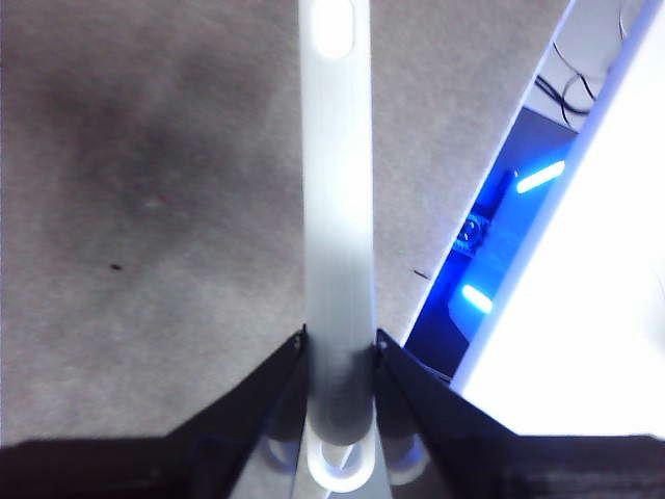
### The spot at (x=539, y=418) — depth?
0.253m

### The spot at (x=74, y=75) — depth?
0.241m

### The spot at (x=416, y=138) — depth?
0.245m

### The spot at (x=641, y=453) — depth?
0.055m

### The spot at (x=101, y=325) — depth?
0.245m

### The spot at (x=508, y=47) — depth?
0.244m

